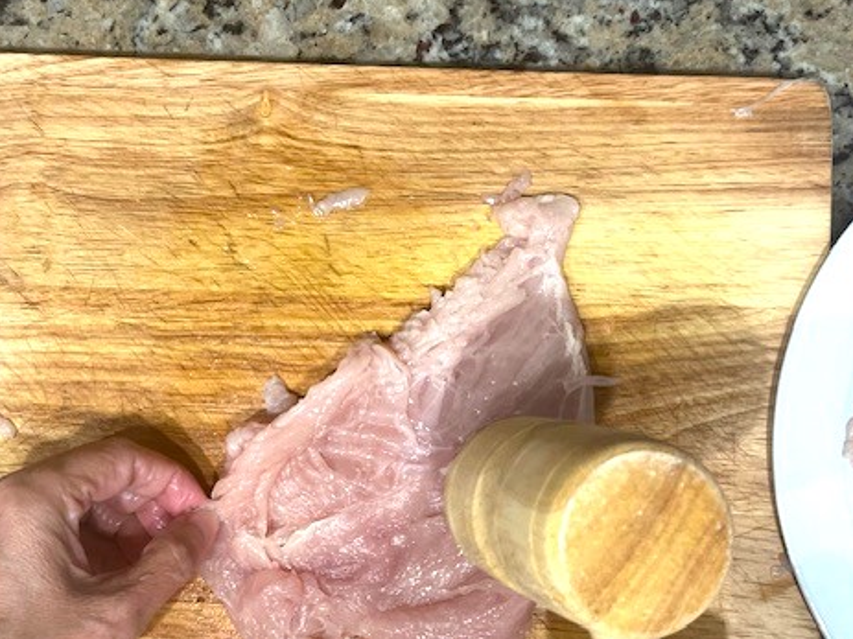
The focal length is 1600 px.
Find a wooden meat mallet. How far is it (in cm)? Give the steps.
Location: (594, 534)
Edge pixels: (468, 442), (704, 608)
Apparent size = √((704 - 468)² + (608 - 442)²) = 289 px
Real size ≈ 9.7 cm
Depth = focal length · real size / apparent size = 1600 · 9.7 / 289 = 53.7 cm
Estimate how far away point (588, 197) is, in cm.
71.4
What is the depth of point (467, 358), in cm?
71.3
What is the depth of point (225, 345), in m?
0.720
